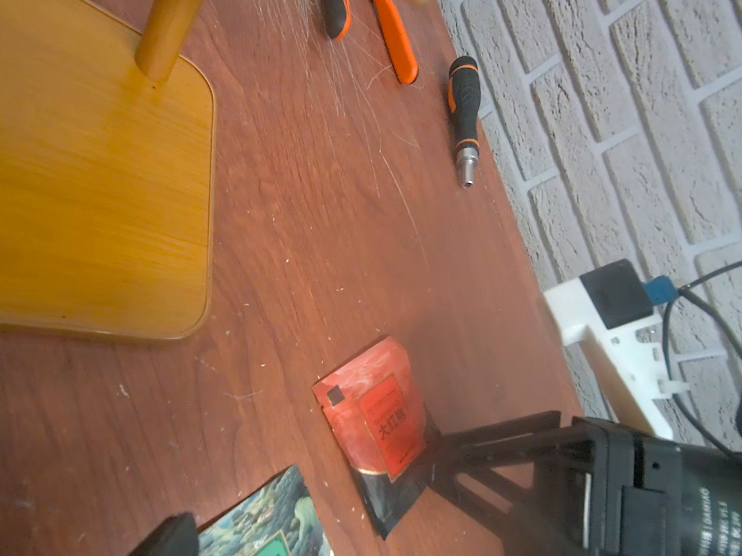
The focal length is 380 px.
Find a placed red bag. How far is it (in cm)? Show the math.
Position in the image: (371, 400)
Opposite edges: (353, 359), (417, 498)
Apparent size = sqrt((417 - 353)**2 + (498 - 359)**2) = 153 px
Physical size ~ 9.1 cm
Depth = focal length * physical size / apparent size = 380 * 9.1 / 153 = 22.6 cm
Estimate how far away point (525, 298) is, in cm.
44.2
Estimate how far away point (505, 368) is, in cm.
36.7
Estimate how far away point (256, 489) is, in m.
0.17
